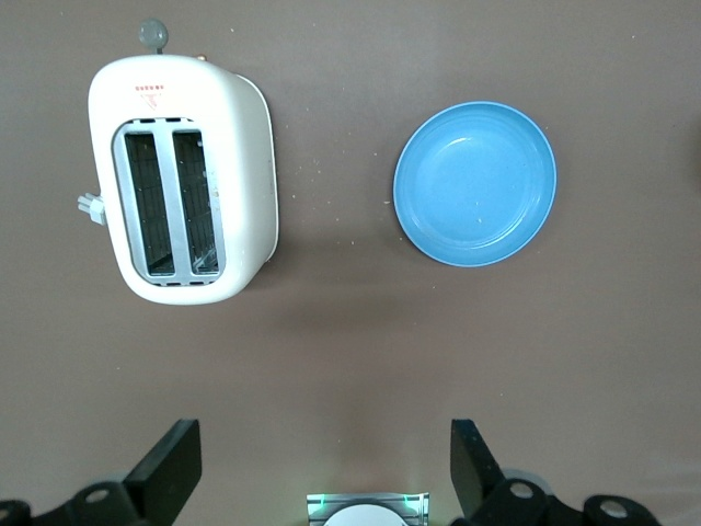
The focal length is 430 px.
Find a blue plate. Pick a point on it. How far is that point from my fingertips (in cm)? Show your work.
Where the fingertips would meet: pixel (327, 428), depth ≈ 16.4 cm
Blue plate: pixel (477, 184), depth ≈ 53.1 cm
Ahead = object depth - fingertip depth = 53.1 - 16.4 = 36.7 cm
Right of the fingertips ≈ 16.4 cm
Down from the fingertips ≈ -16.6 cm
Distance = sqrt(ahead^2 + right^2 + down^2) = sqrt(36.7^2 + 16.4^2 + (-16.6)^2) = 43.5 cm
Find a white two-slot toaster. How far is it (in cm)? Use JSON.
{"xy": [186, 182], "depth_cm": 38.8}
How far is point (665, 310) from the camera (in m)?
0.588
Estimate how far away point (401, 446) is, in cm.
65.1
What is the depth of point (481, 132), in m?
0.512
